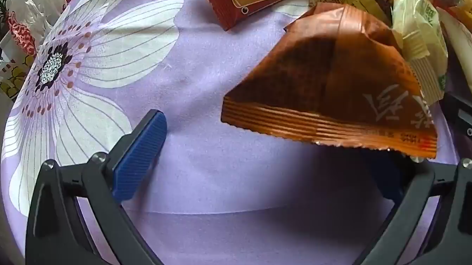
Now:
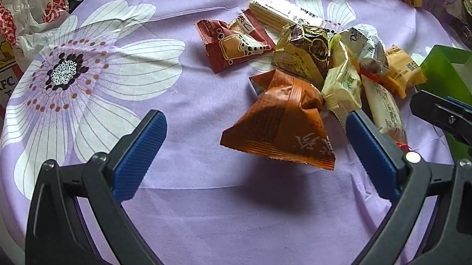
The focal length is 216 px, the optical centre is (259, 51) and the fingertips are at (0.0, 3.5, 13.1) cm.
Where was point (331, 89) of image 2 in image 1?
[412, 22]
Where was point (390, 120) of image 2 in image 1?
out of view
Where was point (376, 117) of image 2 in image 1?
[469, 70]
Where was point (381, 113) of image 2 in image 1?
out of view
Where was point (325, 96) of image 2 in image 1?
[403, 37]
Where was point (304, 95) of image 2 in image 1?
[367, 20]
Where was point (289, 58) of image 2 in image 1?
out of view
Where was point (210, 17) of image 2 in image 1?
out of view
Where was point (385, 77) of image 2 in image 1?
[462, 13]
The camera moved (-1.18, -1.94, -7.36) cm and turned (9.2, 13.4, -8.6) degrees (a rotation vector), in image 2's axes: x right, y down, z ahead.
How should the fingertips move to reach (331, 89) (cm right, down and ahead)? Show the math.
Match in image 1: (412, 22)
Lens distortion: too large to triangulate
Depth ≈ 17.8 cm
Right of the camera ≈ 6.3 cm
Down from the camera ≈ 3.3 cm
Offset = (right, down, depth) - fingertips = (6.3, 3.3, 17.8) - (0.0, 3.5, 13.1) = (6.3, -0.2, 4.7) cm
Between the fingers? no
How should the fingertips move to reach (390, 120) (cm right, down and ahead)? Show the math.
Match in image 1: out of view, so can't triangulate
Depth ≈ 18.2 cm
Right of the camera ≈ 13.4 cm
Down from the camera ≈ 7.0 cm
Offset = (right, down, depth) - fingertips = (13.4, 7.0, 18.2) - (0.0, 3.5, 13.1) = (13.4, 3.5, 5.1) cm
Between the fingers? no
